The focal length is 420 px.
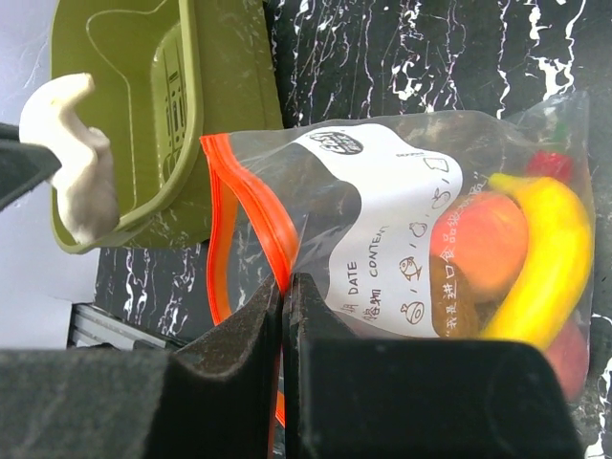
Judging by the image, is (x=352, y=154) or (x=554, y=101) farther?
(x=554, y=101)

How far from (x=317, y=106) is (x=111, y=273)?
0.48 metres

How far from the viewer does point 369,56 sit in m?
0.44

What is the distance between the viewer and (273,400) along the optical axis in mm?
110

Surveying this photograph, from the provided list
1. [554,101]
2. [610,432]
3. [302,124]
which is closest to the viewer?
[610,432]

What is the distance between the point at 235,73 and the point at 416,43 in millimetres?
182

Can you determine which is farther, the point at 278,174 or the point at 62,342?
the point at 62,342

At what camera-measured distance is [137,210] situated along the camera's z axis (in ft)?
1.22

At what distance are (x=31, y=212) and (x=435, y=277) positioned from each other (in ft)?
2.41

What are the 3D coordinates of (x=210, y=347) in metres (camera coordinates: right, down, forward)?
(-0.019, 0.024, 0.083)

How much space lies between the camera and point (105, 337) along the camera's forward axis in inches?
27.75

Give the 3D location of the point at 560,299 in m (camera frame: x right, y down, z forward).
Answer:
(0.148, 0.041, 0.237)

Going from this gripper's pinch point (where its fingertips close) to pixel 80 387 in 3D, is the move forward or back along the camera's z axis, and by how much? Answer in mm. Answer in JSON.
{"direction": "back", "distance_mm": 117}

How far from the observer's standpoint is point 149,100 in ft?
2.11

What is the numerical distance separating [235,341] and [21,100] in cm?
77.6

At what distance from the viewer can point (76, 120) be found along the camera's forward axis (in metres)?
0.23

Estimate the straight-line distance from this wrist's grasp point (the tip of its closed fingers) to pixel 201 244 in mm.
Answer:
445

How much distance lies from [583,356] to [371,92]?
0.30 meters

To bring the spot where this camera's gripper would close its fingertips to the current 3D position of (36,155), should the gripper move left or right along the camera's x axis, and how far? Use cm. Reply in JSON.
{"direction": "left", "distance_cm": 14.1}

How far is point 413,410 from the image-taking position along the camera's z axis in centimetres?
3.1

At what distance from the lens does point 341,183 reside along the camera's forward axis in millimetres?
167

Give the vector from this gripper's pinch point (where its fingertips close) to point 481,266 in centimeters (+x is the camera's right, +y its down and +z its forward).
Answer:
(10.4, 0.2, 7.8)

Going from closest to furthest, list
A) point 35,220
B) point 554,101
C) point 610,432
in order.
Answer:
point 610,432 → point 554,101 → point 35,220

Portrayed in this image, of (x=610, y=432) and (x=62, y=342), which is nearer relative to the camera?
(x=610, y=432)

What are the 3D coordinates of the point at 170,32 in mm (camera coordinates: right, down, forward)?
(-206, -301, 633)

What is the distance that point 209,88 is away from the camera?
14.63 inches

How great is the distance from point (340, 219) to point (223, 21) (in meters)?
0.35
